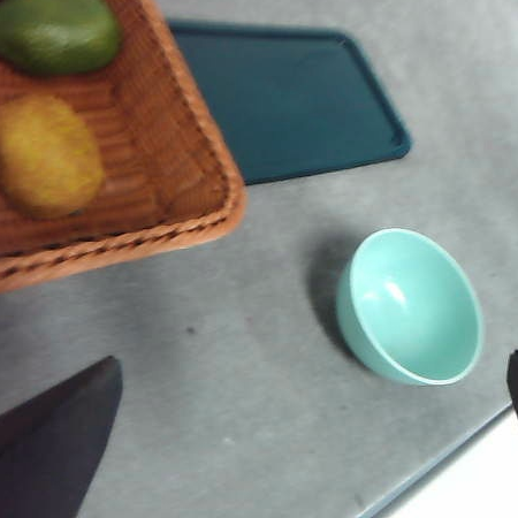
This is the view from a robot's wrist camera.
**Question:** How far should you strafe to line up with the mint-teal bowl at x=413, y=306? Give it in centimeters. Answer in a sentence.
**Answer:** To line the gripper up with the mint-teal bowl at x=413, y=306, it needs to move 8.0 cm right.

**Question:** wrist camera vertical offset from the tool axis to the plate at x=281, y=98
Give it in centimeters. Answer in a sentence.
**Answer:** To line the gripper up with the plate at x=281, y=98 in its own frame, it must move 2.6 cm up.

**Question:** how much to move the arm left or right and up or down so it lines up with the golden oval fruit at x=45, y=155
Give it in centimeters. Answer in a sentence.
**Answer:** To center the golden oval fruit at x=45, y=155 on the tool axis, the gripper moves 15.2 cm left and 1.4 cm up.

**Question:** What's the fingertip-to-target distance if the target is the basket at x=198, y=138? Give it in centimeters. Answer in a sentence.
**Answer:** Measured from the fingertips, the basket at x=198, y=138 is 25.2 cm away.

